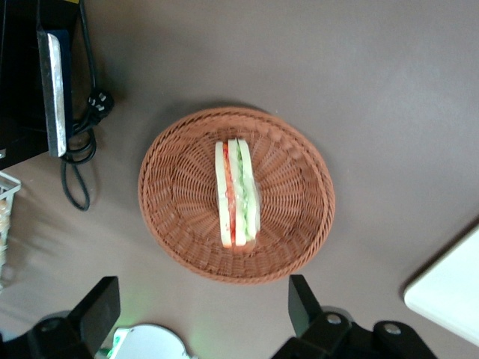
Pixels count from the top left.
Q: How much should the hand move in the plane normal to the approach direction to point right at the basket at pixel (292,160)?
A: right by 8.9 centimeters, up by 4.1 centimeters
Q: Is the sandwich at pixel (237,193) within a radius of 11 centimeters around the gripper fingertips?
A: no
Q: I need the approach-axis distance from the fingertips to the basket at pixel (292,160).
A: 27.8 centimeters
